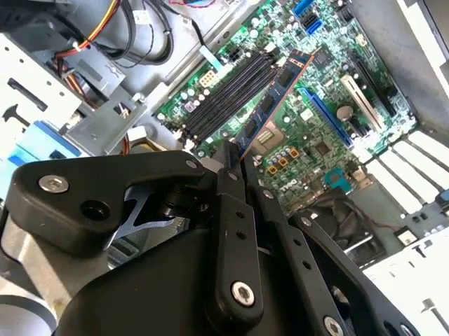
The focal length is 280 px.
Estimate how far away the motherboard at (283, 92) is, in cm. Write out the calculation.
True size ≈ 24.2 cm
Edges: (229, 40), (364, 171)
Size in the image = √((364 - 229)² + (171 - 40)²) = 188 px
Depth = focal length · true size / size in the image = 280 · 24.2 / 188 = 36.0 cm
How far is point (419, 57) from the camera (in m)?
0.24
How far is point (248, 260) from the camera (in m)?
0.07
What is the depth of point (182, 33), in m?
0.32
